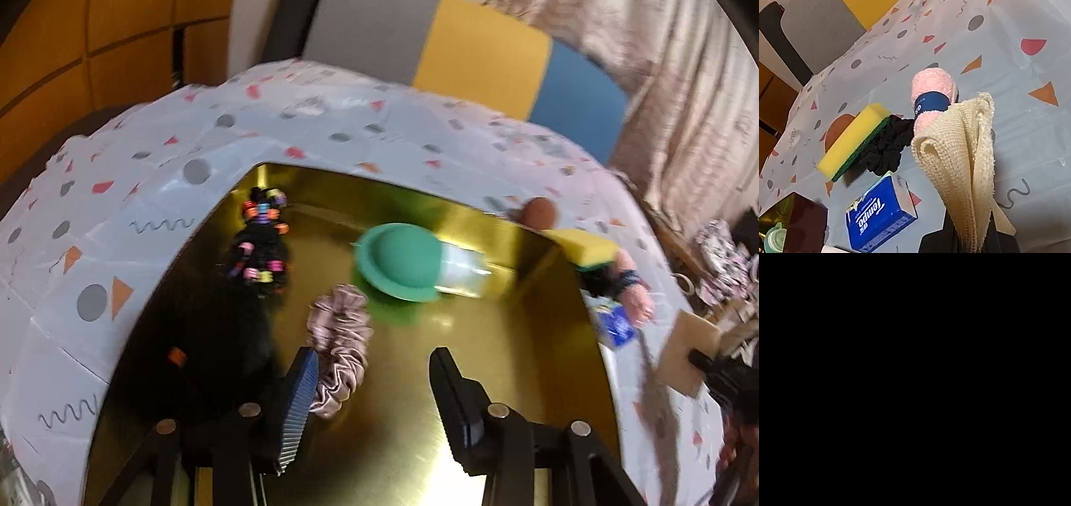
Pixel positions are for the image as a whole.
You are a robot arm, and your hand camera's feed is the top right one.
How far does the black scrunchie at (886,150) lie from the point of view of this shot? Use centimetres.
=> about 28.6 centimetres
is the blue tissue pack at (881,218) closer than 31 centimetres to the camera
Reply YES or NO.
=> YES
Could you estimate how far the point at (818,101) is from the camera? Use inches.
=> about 26.0 inches
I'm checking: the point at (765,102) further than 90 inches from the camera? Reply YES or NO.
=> NO
